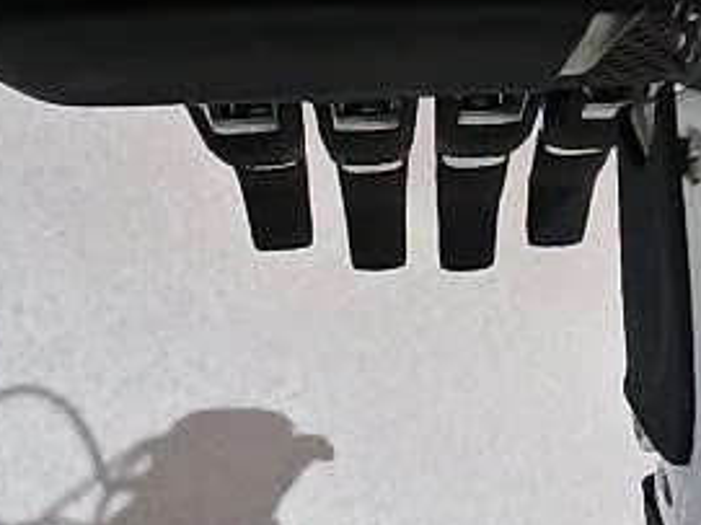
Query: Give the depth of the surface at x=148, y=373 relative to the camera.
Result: 23 inches.
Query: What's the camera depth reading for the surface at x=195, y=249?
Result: 25 inches.
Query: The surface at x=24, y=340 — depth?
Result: 23 inches.
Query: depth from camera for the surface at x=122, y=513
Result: 21 inches.
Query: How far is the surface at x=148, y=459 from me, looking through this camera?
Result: 22 inches.
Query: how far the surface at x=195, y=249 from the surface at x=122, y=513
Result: 8 inches.
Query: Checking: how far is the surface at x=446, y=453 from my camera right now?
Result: 24 inches.
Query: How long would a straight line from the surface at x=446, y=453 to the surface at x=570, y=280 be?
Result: 8 inches.
